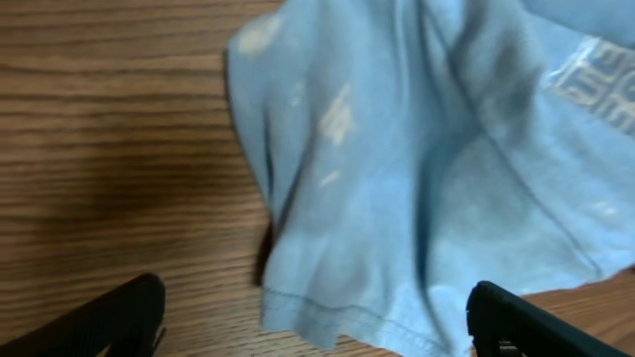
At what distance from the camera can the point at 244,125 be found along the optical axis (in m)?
0.134

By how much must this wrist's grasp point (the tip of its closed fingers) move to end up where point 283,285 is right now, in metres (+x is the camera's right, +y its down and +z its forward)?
(-0.015, 0.014, 0.049)

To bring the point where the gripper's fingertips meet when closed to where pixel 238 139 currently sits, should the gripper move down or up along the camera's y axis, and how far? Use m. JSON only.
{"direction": "up", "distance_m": 0.051}

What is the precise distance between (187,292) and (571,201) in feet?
0.504

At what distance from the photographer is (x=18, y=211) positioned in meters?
0.117

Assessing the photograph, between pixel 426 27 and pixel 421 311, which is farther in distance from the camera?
pixel 421 311

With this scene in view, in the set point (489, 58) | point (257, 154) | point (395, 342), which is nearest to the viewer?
point (489, 58)

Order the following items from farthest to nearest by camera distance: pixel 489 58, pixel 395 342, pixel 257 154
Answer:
1. pixel 395 342
2. pixel 257 154
3. pixel 489 58

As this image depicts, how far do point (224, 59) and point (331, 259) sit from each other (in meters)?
0.098

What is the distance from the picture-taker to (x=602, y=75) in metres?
0.108

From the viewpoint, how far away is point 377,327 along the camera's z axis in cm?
16.1

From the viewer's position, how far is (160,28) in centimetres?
12.4

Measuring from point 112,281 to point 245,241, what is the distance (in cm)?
5.4

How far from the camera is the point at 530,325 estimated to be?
0.069 m

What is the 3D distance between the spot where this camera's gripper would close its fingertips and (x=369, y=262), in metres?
0.064

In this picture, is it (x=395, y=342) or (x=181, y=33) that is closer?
(x=181, y=33)

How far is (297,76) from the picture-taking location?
133mm

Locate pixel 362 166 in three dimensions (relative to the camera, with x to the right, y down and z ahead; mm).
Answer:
(19, -6, 143)

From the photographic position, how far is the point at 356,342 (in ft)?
0.527

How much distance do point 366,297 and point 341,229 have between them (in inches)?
1.50

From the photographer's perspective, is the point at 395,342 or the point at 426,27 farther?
the point at 395,342

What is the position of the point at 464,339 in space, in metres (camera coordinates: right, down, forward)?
(0.077, 0.084, 0.168)

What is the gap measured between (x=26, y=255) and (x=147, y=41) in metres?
0.093

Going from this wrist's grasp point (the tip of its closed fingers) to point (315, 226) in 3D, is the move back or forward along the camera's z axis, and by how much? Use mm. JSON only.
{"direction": "forward", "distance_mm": 47}

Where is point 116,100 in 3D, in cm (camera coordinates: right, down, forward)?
(-7.7, -3.0, 12.2)

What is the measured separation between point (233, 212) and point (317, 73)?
0.068 metres

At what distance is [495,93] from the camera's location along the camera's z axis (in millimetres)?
112
